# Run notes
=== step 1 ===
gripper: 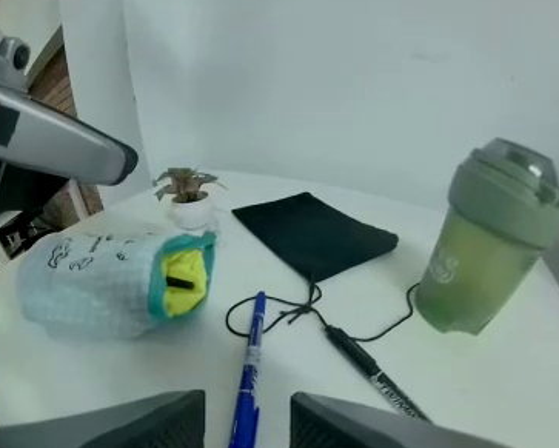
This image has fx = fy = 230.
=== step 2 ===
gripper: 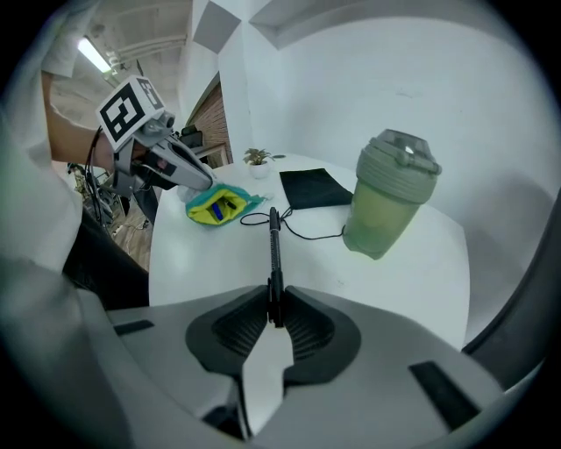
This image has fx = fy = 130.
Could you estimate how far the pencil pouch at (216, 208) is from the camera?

Maybe 21.6 cm.

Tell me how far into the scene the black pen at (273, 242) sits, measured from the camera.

The camera is 14.3 cm from the black pen at (273, 242).

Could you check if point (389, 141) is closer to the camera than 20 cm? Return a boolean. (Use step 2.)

true

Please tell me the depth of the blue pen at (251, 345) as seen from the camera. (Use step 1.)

Roughly 15.1 cm from the viewpoint.

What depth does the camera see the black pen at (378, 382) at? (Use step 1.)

12.7 cm.

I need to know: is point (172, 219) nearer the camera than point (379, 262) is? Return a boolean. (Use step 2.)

false

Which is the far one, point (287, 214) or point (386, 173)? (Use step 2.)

Point (287, 214), by depth.

